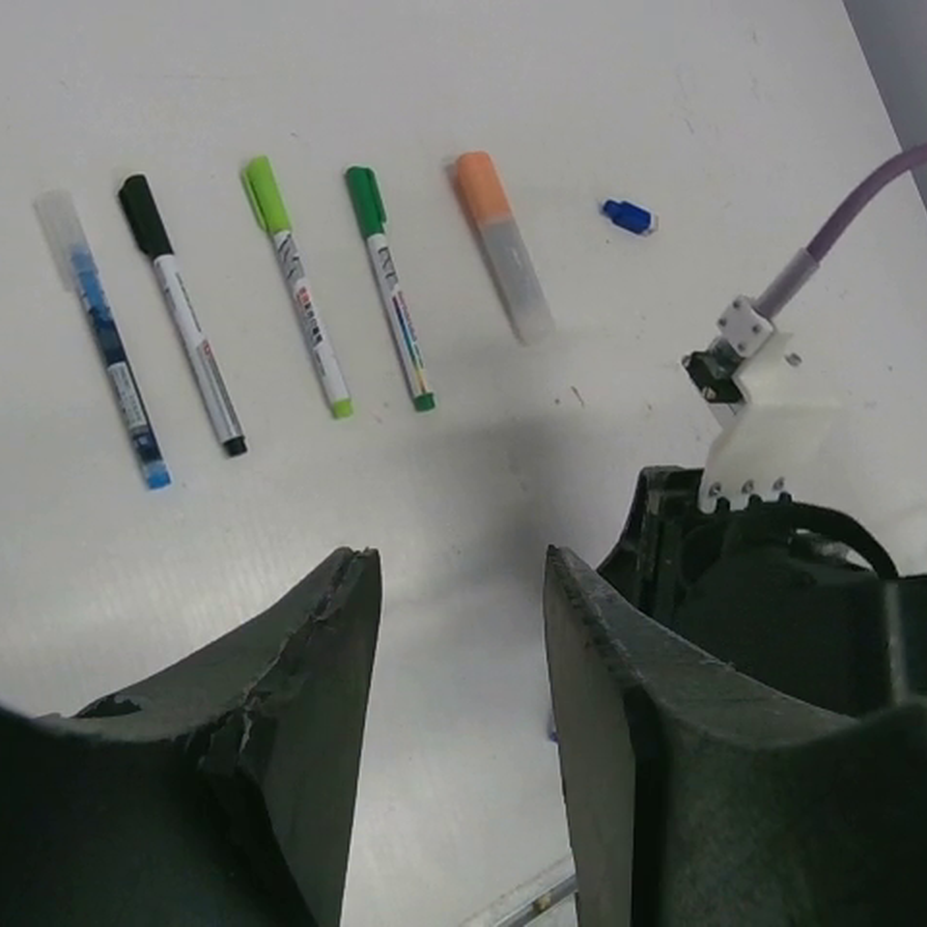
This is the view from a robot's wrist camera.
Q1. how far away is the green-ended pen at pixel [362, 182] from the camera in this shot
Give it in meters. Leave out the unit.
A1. 0.411

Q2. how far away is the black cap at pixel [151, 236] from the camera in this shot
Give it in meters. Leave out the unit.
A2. 0.352

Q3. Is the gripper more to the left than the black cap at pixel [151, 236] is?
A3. no

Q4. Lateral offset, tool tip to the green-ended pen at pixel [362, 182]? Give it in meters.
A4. 0.057 left

